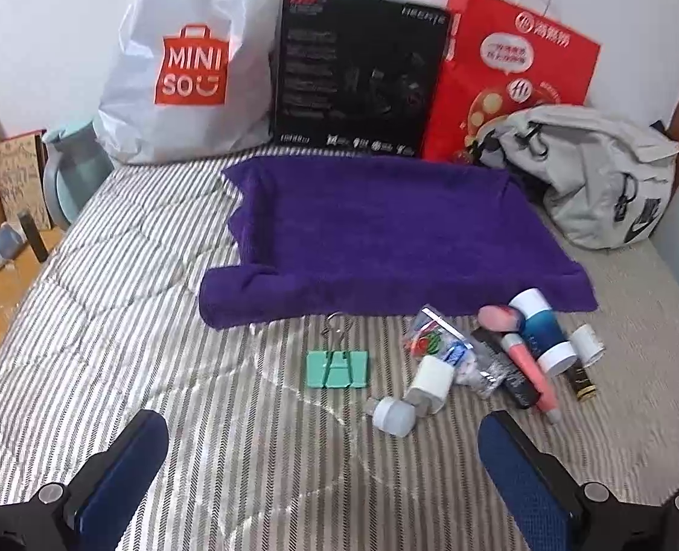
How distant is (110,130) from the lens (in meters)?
0.406

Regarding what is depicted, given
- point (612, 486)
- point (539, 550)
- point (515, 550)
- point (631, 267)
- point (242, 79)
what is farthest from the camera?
point (631, 267)

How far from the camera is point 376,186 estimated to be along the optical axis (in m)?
0.439

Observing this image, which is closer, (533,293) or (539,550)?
(539,550)

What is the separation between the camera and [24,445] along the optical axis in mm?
175

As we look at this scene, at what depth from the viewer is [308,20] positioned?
0.380m

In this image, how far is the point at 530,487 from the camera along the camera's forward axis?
71 millimetres

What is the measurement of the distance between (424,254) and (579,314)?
0.186 m

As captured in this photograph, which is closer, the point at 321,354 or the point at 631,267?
the point at 321,354

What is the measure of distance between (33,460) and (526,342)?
404mm

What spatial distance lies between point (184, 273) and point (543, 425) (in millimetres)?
335

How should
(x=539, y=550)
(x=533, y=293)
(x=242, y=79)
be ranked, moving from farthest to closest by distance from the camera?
(x=242, y=79) > (x=533, y=293) > (x=539, y=550)

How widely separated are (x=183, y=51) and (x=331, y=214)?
262 mm

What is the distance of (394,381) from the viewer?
263mm

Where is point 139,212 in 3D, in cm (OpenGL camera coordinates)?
(-22.8, 7.6, -37.7)

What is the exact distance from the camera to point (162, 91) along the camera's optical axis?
36.8 centimetres

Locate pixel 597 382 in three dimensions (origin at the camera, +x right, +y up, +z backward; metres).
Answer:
(0.246, -0.095, -0.278)

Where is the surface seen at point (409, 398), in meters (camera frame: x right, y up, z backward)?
(0.049, -0.084, -0.241)

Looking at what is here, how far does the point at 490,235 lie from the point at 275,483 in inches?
13.69

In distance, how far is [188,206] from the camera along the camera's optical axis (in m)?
0.390

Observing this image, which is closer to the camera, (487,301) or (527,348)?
(527,348)

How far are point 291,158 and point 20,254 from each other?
58.8 centimetres

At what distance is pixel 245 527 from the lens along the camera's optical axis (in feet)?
0.575
